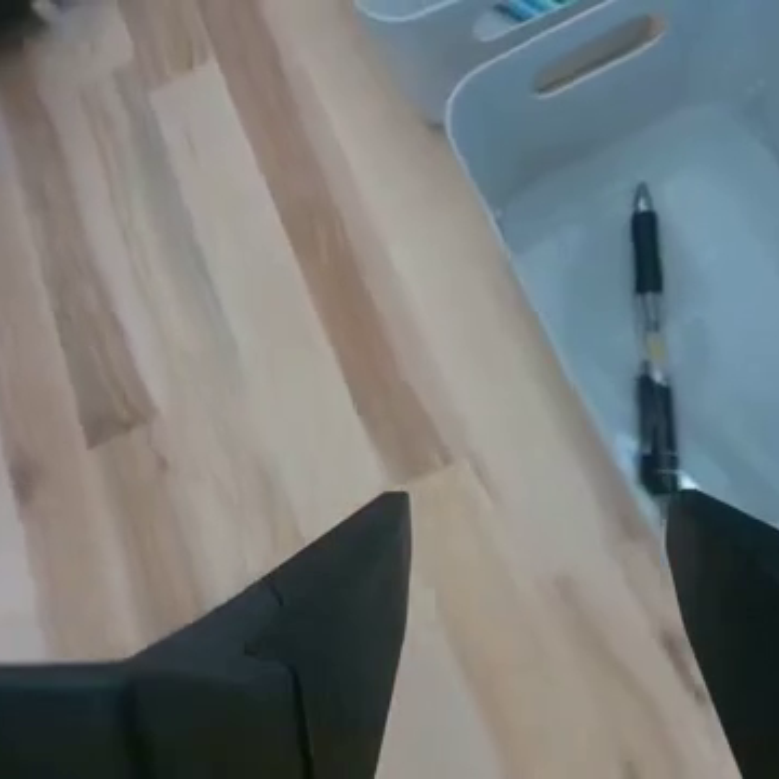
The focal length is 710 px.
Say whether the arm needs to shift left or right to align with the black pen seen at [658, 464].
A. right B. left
A

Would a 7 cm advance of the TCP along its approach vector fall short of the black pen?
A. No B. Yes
B

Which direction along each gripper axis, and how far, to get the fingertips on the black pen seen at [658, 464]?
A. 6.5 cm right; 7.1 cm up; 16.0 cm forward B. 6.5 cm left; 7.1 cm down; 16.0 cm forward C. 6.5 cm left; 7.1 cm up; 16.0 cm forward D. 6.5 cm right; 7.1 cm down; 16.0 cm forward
D

